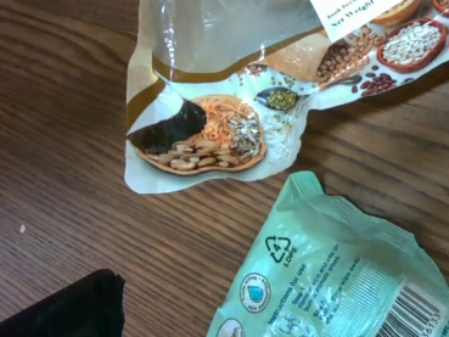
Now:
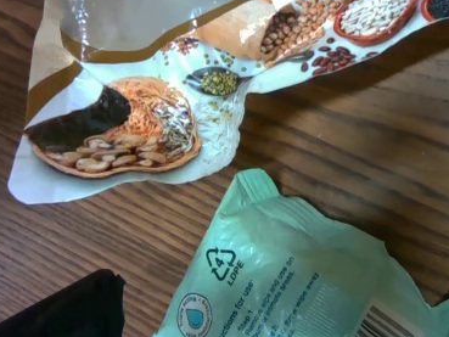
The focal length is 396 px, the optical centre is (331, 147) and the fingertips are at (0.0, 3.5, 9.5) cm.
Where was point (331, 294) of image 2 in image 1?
[371, 275]
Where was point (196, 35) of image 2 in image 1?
[265, 62]
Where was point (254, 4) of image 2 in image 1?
[313, 37]
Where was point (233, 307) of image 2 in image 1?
[288, 284]
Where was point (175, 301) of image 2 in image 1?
[238, 279]
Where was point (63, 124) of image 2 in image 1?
[155, 131]
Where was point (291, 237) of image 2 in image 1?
[336, 228]
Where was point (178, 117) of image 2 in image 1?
[248, 127]
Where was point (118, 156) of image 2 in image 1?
[201, 158]
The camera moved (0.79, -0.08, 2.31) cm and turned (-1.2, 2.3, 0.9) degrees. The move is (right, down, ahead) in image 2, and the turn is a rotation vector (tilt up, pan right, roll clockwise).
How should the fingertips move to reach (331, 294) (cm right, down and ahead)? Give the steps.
Same point in image 1: (371, 275)
Lens distortion: small
Corrected for the turn = (371, 275) rotated by (1.2, -2.3, -0.9) degrees = (357, 265)
Disparity in y = 265 - 294 = -29 px
Pixels from centre = 265 - 147 = 118 px
Depth = (focal length * move down - pixels from centre * move ahead) / disparity = (396 * (-0.08) - 118 * 2.31) / (-29) = (-31.68 - 272.58) / (-29) = -304.26 / (-29) = 10.5 cm
Right of the camera = (x - centre x) * depth / focal length = (331 - 331) * 10.5 / 396 = 0.0 cm
Down from the camera = (y - centre y) * depth / focal length = (294 - 147) * 10.5 / 396 = 3.9 cm
From the fingertips = (right, down, depth) - fingertips = (0.0, 3.9, 10.5) - (0.0, 3.5, 9.5) = (0.0, 0.4, 1.0) cm
Is that point where the fingertips would close? maybe
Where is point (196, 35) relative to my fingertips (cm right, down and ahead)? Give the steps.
Same point in image 1: (265, 62)
Lens distortion: small
Corrected for the turn = (265, 62) rotated by (1.2, -2.3, -0.9) degrees = (247, 54)
Disparity in x = 247 - 196 = 51 px
Pixels from centre = 247 - 331 = -84 px
Depth = (focal length * move right - pixels from centre * move ahead) / disparity = (396 * 0.79 - (-84) * 2.31) / 51 = (312.84 - (-194.04)) / 51 = 506.88 / 51 = 9.9 cm
Right of the camera = (x - centre x) * depth / focal length = (196 - 331) * 9.9 / 396 = -3.4 cm
Down from the camera = (y - centre y) * depth / focal length = (35 - 147) * 9.9 / 396 = -2.8 cm
From the fingertips = (right, down, depth) - fingertips = (-3.4, -2.8, 9.9) - (0.0, 3.5, 9.5) = (-3.4, -6.3, 0.4) cm
Is that point where the fingertips would close? no
